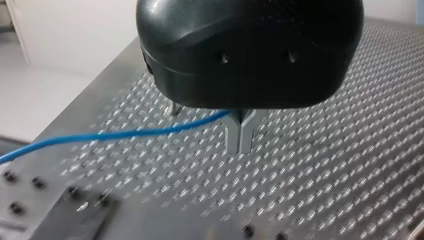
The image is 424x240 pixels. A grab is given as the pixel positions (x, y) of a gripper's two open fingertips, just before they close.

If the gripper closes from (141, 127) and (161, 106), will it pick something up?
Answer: No

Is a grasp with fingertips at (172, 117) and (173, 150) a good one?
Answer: Yes

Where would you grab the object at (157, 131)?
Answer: [[175, 143], [176, 122]]

